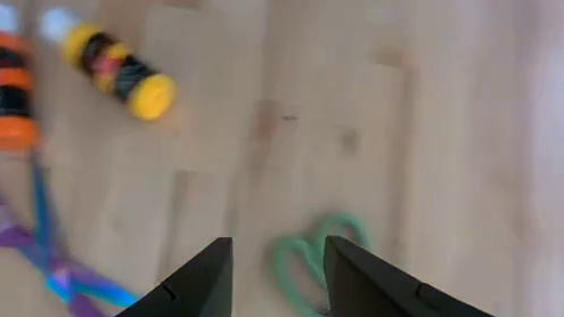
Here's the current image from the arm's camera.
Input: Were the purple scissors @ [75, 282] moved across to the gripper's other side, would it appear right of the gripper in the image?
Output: yes
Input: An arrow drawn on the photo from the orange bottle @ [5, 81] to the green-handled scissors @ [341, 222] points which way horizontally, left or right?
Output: right
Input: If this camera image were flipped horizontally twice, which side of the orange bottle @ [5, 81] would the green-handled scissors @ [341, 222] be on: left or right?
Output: right
